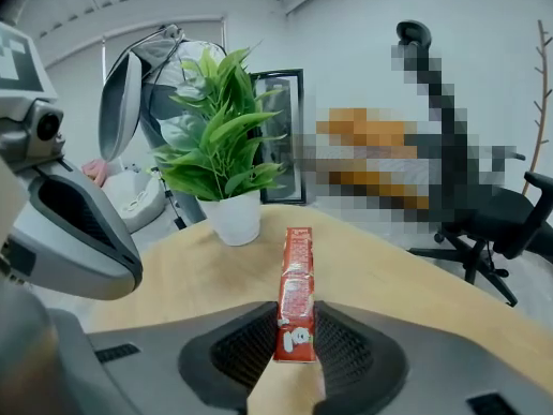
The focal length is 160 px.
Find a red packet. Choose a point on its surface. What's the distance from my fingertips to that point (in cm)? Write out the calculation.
Where the fingertips would meet: at (286, 299), depth ≈ 10.7 cm
Red packet: at (295, 295), depth ≈ 11.3 cm
Ahead = object depth - fingertip depth = 11.3 - 10.7 = 0.6 cm
Right of the fingertips ≈ 0.6 cm
Down from the fingertips ≈ 0.0 cm
Straight-line distance = √(ahead² + right² + down²) = √(0.6² + 0.6² + 0.0²) = 0.8 cm
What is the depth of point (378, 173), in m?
1.129
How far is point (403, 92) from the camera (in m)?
1.152
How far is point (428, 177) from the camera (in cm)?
86.3
